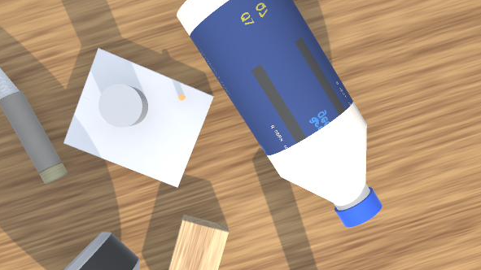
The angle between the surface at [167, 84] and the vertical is 90 degrees.
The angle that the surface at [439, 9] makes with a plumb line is 90 degrees.
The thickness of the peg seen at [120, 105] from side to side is 2.8 centimetres.
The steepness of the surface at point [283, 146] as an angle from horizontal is 44 degrees.
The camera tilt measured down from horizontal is 85 degrees.
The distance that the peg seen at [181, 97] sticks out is 0.7 centimetres.
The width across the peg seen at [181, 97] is 0.4 centimetres.
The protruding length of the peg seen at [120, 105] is 3.0 centimetres.
